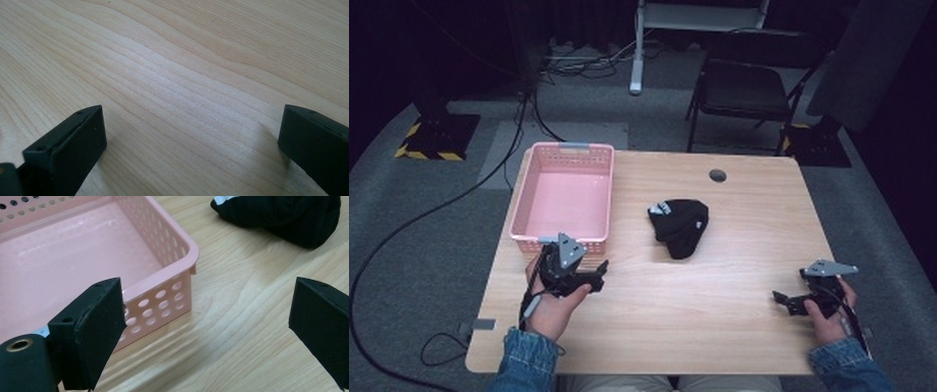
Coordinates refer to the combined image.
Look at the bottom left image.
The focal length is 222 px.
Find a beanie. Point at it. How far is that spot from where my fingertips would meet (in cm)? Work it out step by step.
Where the fingertips would meet: pixel (208, 303), depth: about 11.4 cm
Beanie: pixel (289, 201), depth: about 21.7 cm
Forward = object depth - fingertip depth = 21.7 - 11.4 = 10.3 cm
Right of the fingertips: about 8.8 cm
Down from the fingertips: about -9.4 cm
Distance = sqrt(forward^2 + right^2 + down^2) = sqrt(10.3^2 + 8.8^2 + (-9.4)^2) = 16.5 cm
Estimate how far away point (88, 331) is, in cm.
7.1
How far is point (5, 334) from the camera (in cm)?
22.5
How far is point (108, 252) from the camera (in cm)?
28.9
